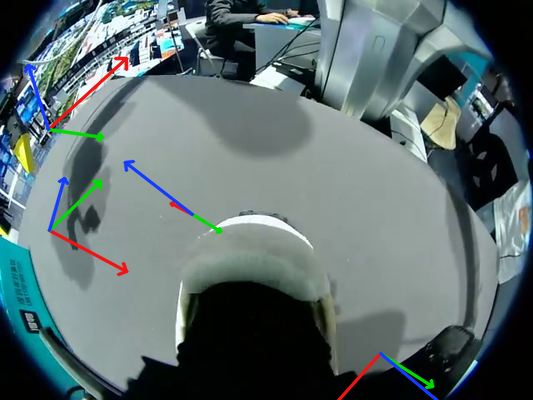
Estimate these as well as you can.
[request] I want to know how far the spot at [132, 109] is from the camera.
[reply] 250mm.
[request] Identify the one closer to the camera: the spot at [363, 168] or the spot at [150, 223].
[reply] The spot at [150, 223].
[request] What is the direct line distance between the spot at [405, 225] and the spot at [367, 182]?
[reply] 77mm.
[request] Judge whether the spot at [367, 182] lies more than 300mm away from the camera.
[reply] Nope.
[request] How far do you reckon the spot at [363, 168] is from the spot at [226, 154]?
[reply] 170mm.
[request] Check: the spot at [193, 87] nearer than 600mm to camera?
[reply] Yep.
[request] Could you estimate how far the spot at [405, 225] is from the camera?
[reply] 163mm.
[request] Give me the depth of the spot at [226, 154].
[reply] 198mm.
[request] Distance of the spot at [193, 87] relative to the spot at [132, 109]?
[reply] 136mm.
